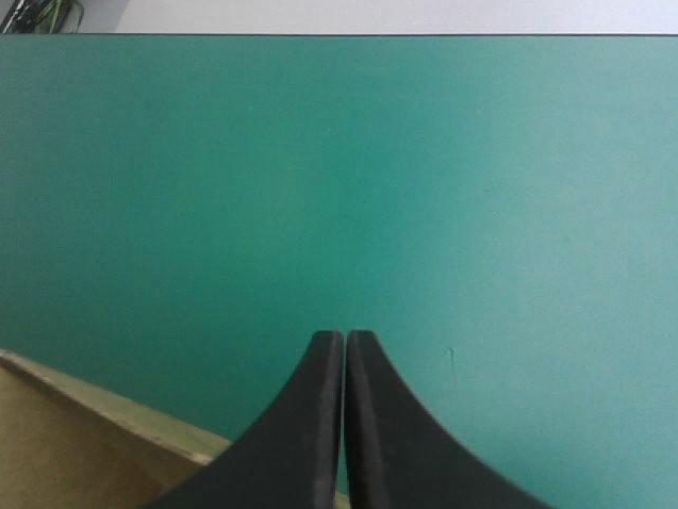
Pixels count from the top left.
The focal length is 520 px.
What is the depth separation between the surface at column 561, row 86 and the surface at column 152, row 223, the farther of the two?
a: 16 cm
b: 8 cm
c: 4 cm
b
Which one is farther, camera-wise: the surface at column 515, row 338 or the surface at column 233, row 350?
a: the surface at column 233, row 350
b: the surface at column 515, row 338
a
How far is the surface at column 556, row 261 located from the surface at column 515, row 338?
a: 3 cm
b: 2 cm
c: 5 cm
d: 1 cm
c
What is the distance between the camera and the surface at column 652, row 131?
a: 14 cm
b: 29 cm
b
Compute the depth of the surface at column 556, row 261 in camera coordinates.
a: 29 cm
b: 18 cm
c: 48 cm
a
What's the distance from my viewpoint to the surface at column 366, row 235?
a: 16 cm
b: 7 cm
c: 34 cm
d: 72 cm
c
